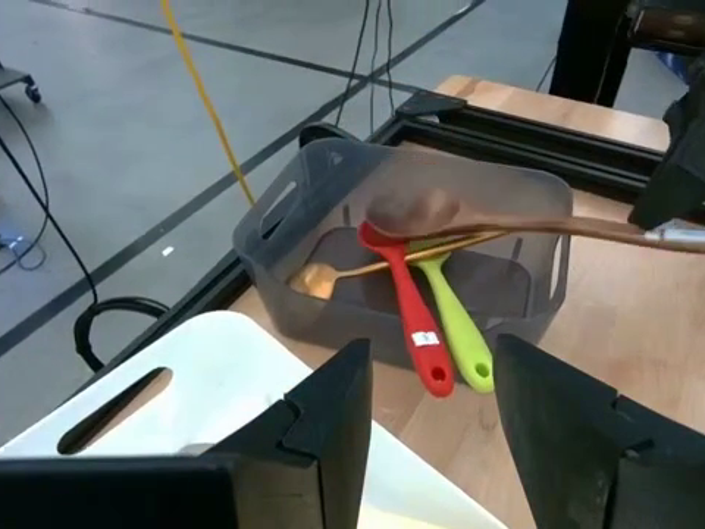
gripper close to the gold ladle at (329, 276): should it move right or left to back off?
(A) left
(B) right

B

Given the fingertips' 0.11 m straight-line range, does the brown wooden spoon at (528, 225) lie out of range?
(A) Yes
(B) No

A

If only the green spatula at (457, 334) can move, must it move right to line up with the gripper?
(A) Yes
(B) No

B

